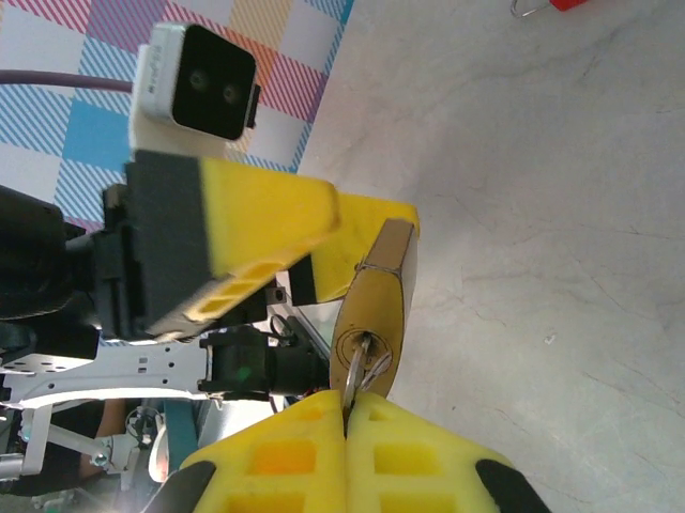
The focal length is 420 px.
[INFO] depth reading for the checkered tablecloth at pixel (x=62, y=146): 0.607 metres
